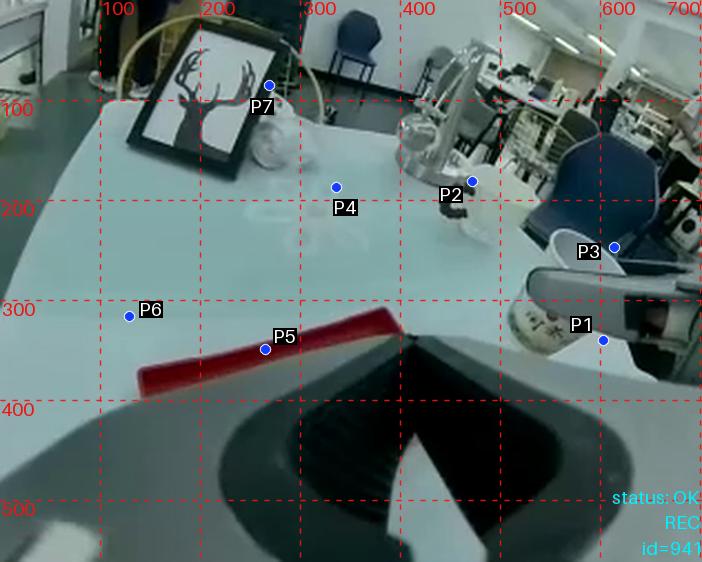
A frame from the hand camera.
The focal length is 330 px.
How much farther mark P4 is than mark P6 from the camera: 20cm.
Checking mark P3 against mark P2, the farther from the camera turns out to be mark P3.
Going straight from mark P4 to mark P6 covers 30cm.
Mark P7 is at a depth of 39cm.
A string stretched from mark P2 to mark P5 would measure 32cm.
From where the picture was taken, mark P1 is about 37cm away.
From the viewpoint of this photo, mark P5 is 26cm away.
